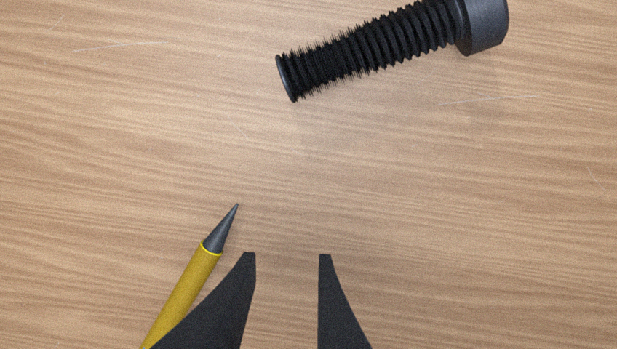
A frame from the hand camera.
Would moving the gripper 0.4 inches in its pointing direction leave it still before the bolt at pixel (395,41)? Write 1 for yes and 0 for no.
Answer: 1
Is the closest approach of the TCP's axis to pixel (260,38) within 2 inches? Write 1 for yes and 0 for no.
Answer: 0
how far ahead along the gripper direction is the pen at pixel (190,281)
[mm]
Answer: 36 millimetres.
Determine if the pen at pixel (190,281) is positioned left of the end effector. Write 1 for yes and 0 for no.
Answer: 1
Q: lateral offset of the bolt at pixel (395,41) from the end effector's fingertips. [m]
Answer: Estimate: 0.037 metres to the right.
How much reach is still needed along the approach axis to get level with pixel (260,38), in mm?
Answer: 47 millimetres.
